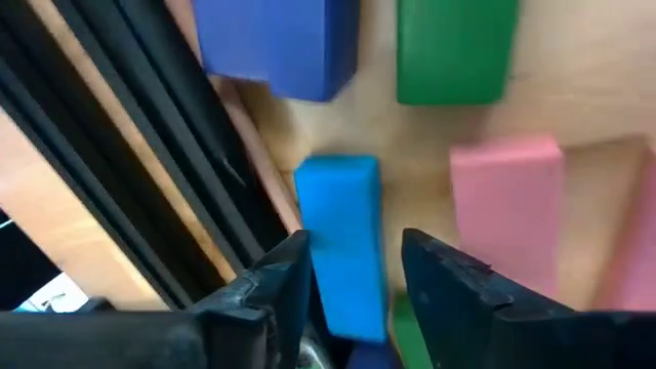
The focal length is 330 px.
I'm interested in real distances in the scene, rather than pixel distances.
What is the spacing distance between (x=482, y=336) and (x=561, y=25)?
66mm

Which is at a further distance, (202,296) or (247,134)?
(202,296)

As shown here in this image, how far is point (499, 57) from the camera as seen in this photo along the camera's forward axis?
7.0 centimetres

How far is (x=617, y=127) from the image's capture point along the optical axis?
0.247 ft

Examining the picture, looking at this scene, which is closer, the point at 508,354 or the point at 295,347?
the point at 508,354

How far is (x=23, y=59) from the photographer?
0.114m

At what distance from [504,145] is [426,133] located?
0.065ft

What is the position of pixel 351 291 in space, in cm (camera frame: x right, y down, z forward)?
(0.7, 3.6, 11.6)

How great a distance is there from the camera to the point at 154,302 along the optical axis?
194mm

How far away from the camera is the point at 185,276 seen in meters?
0.149

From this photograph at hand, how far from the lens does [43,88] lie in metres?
0.118

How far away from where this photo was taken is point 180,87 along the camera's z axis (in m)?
0.096

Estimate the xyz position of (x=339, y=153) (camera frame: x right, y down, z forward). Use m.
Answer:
(0.003, -0.011, 0.105)

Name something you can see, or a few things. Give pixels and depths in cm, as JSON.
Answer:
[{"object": "green block", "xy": [454, 50], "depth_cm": 7.1}, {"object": "pink block", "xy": [508, 214], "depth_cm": 8.5}, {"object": "larger blue block", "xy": [277, 43], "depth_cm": 7.5}]

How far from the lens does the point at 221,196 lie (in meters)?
0.111

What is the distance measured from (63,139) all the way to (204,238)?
0.064 metres

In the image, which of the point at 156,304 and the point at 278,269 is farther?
the point at 156,304
